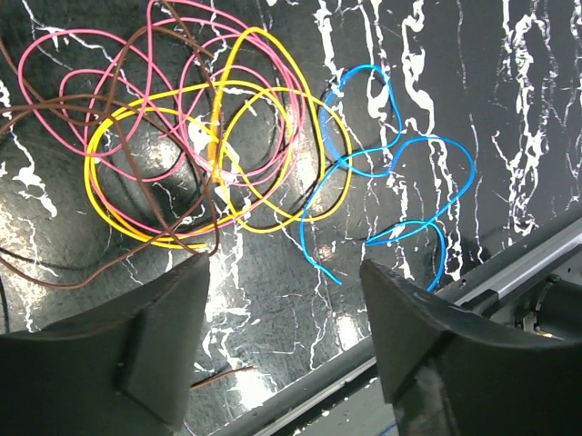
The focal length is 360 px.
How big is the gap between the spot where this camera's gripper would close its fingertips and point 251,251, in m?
0.087

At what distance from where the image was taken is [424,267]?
314 mm

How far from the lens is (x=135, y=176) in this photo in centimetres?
17.5

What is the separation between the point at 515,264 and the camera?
403mm

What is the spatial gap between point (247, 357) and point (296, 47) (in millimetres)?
209

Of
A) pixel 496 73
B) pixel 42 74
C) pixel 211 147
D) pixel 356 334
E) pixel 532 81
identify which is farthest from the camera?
pixel 532 81

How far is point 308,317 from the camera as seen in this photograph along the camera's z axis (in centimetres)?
26.4

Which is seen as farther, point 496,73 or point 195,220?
point 496,73

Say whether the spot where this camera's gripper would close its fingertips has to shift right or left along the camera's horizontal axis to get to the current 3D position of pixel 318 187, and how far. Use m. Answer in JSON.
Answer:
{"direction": "right", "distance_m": 0.020}

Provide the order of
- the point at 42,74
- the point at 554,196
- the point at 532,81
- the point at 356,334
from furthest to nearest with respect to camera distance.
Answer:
the point at 554,196
the point at 532,81
the point at 356,334
the point at 42,74

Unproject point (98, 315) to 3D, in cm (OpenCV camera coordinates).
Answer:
(-4.5, 2.2, 8.2)

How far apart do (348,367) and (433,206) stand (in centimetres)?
15.6

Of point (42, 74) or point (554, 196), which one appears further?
point (554, 196)

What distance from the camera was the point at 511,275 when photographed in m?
0.391

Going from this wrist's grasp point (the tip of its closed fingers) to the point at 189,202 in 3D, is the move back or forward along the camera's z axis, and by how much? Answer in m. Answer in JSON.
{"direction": "forward", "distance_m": 0.059}

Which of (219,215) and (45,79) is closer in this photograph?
(45,79)

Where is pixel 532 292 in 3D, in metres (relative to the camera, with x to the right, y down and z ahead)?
(0.266, 0.079, 0.389)

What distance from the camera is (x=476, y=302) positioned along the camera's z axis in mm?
364

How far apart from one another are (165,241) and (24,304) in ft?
0.248

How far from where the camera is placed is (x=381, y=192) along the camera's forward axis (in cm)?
27.5

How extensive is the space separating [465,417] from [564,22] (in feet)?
1.423

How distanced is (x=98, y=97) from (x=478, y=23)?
0.298 metres

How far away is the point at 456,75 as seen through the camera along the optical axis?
0.291 metres

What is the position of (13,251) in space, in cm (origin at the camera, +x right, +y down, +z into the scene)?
(-13.8, 1.5, 17.3)

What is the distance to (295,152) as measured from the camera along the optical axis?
0.235 meters

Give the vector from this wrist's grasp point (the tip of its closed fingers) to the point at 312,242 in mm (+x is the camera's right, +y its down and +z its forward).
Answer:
(16, -4, 105)

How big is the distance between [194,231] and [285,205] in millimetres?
62
